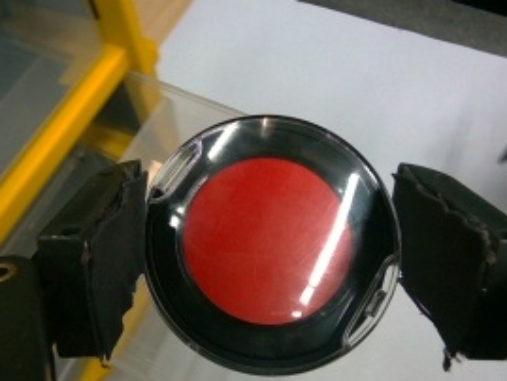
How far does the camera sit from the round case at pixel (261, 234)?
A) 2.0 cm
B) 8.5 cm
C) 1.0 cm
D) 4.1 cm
B
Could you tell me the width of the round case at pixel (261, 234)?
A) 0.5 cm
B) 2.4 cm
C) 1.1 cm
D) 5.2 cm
D
